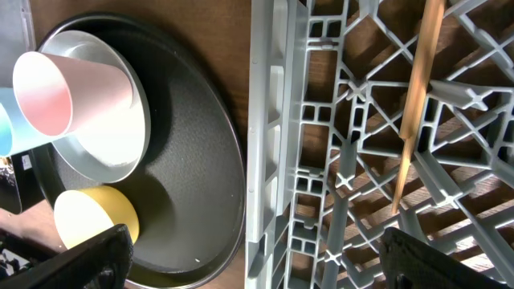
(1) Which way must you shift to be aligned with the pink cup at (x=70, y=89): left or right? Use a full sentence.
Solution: In the photo, the pink cup at (x=70, y=89) is found to the left of the gripper.
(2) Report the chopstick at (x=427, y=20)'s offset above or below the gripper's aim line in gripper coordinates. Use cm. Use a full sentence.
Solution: In gripper coordinates, the vertical correction needed to align with the chopstick at (x=427, y=20) is 7.5 cm up.
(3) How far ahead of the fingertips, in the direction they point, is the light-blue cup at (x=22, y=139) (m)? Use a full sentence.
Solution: The forward offset of the light-blue cup at (x=22, y=139) from the gripper's fingertips along the approach axis is 0.178 m.
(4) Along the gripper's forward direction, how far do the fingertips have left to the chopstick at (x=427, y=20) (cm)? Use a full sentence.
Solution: Depth-wise, along the approach, the chopstick at (x=427, y=20) lies in front of the fingers by 12.0 cm.
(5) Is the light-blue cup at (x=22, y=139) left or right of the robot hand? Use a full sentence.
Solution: The lateral correction needed for the light-blue cup at (x=22, y=139) is to the left.
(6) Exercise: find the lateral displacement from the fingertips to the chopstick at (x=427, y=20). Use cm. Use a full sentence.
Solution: Seen from the wrist camera, the chopstick at (x=427, y=20) is offset from the fingertips by 11.4 cm right.
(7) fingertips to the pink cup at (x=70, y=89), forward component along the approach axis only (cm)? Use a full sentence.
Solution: Measured along the approach axis, the fingertips are short of the pink cup at (x=70, y=89) by 15.3 cm.
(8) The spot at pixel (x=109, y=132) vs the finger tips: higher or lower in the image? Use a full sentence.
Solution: In the image, the spot at pixel (x=109, y=132) appears higher than the finger tips.
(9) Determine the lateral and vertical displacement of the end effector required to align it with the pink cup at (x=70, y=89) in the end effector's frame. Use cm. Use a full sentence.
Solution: The sideways and vertical offset from the gripper's axis to the pink cup at (x=70, y=89) is 16.3 cm left and 2.0 cm up.
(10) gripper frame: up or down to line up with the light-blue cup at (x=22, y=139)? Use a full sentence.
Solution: For pointing at the light-blue cup at (x=22, y=139), the required vertical shift in the end effector's frame is down.
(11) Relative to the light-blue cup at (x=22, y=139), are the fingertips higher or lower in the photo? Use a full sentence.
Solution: The fingertips are lower in the photo.
